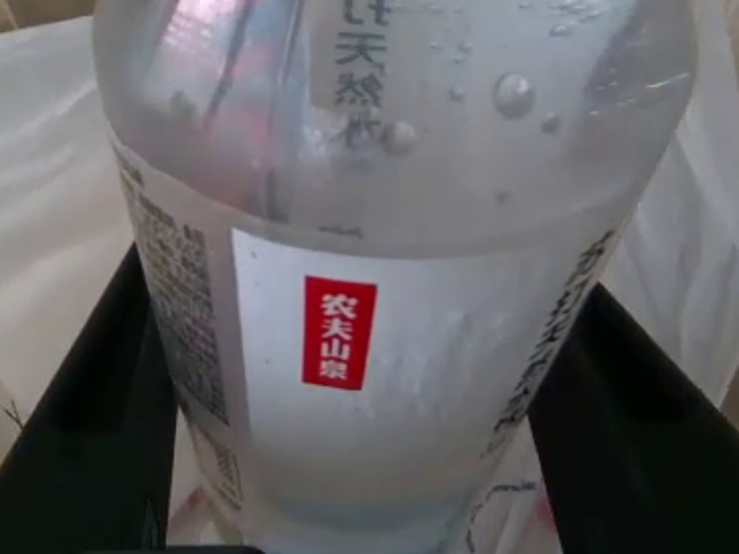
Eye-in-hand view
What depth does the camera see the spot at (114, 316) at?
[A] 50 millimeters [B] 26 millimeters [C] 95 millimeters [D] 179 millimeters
[C] 95 millimeters
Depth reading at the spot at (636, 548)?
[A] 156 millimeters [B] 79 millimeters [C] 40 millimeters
[B] 79 millimeters
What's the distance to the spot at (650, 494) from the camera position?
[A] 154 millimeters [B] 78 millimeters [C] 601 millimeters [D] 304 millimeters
[B] 78 millimeters
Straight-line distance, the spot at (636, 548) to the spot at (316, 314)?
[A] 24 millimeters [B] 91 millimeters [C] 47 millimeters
[C] 47 millimeters
